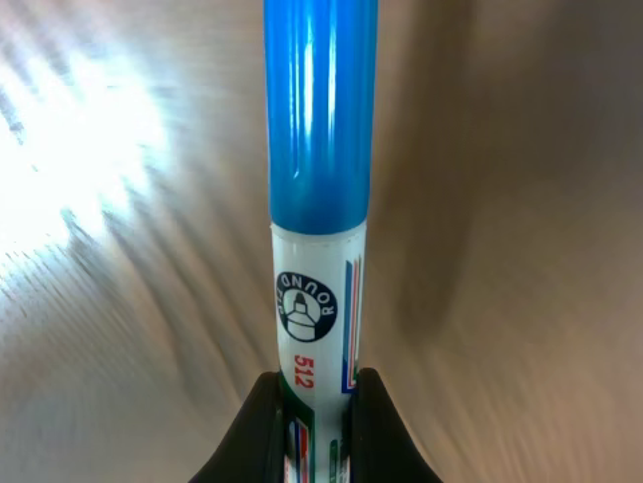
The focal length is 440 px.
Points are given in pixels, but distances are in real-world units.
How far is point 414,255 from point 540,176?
4.5 centimetres

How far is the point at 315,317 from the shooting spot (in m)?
0.070

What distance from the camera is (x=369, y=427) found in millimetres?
68

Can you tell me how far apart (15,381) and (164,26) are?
140 millimetres

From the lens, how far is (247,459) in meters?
0.058

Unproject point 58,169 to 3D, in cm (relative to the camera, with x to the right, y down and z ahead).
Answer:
(-7.7, -2.1, 12.4)

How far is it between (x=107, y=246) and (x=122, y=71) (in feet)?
0.176

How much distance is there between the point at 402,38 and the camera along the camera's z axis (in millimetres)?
114

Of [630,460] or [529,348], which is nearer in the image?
[529,348]

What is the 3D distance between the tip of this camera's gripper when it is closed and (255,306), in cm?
5.8

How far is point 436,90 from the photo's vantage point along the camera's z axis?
0.121m

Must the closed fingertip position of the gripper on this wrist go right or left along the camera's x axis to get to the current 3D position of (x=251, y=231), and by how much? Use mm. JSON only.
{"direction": "left", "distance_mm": 18}

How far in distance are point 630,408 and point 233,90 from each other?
196 millimetres

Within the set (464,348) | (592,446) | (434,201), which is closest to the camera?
(434,201)

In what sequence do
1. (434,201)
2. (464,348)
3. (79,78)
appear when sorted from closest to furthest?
(79,78) → (434,201) → (464,348)

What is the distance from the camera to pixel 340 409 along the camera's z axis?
0.259ft

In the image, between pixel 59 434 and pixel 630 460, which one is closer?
pixel 59 434

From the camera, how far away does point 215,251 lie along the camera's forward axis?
13.9 cm

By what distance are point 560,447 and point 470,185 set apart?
5.22 inches

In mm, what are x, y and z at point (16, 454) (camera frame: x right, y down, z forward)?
(-127, 89, 176)

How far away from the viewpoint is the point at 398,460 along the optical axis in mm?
59

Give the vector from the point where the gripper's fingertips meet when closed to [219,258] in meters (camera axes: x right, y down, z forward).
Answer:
(-0.029, -0.029, 0.045)

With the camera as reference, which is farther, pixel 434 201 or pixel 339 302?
pixel 434 201

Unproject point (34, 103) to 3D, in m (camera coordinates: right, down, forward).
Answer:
(-0.079, -0.038, 0.116)

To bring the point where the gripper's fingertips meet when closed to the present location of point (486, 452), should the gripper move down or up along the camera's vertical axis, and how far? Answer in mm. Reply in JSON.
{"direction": "down", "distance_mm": 57}

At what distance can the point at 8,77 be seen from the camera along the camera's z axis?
0.113 m

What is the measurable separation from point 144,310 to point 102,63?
0.258 ft
